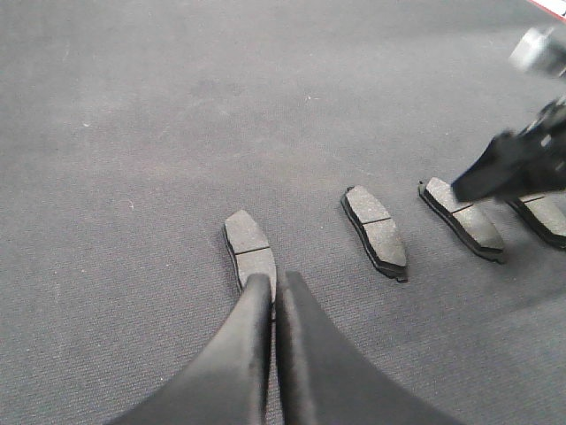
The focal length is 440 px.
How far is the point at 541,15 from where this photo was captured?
2.844 ft

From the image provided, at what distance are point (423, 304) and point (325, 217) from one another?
0.392 feet

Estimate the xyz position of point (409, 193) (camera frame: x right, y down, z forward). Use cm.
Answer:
(14.6, 0.1, 46.9)

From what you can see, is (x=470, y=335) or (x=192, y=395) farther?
(x=470, y=335)

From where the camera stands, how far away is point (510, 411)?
1.049 feet

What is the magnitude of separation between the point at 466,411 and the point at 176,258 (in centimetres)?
25.4

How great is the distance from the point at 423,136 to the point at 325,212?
0.627 feet

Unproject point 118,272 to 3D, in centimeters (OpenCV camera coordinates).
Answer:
(-13.0, 6.7, 37.1)

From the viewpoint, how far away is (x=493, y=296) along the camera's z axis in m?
0.387

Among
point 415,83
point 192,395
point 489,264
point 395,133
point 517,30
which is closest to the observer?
point 192,395

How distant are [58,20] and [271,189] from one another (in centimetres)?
46.9

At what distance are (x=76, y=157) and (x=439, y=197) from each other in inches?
14.95

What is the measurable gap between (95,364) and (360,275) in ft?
0.733

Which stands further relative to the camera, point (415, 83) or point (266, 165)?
point (415, 83)

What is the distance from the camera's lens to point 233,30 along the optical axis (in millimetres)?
703

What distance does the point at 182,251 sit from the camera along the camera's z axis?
39.1 centimetres

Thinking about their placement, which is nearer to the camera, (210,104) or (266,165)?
(266,165)

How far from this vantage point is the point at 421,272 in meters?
0.398

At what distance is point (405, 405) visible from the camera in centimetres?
6.5

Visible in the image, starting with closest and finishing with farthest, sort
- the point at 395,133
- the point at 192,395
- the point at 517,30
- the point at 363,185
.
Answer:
the point at 192,395 → the point at 363,185 → the point at 395,133 → the point at 517,30

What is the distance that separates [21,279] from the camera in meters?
0.359

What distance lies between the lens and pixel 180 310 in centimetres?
35.1

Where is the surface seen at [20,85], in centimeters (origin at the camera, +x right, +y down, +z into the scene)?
(-31.1, -13.3, 54.7)
